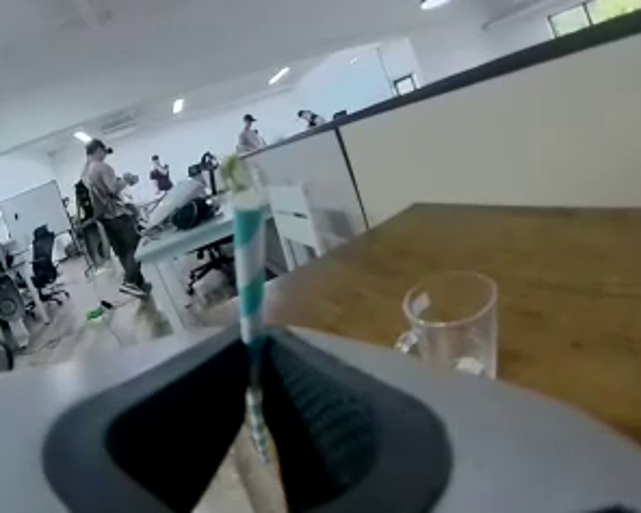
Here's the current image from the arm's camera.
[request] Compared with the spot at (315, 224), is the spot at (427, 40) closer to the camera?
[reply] nope
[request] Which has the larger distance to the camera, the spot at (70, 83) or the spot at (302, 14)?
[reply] the spot at (302, 14)
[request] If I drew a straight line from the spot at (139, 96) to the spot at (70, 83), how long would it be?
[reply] around 0.93 m
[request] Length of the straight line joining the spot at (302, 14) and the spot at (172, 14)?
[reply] around 1.91 m
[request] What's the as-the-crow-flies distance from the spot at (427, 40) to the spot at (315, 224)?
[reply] around 5.25 m
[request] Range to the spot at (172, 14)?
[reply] around 3.14 m
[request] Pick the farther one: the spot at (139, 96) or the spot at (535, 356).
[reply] the spot at (139, 96)
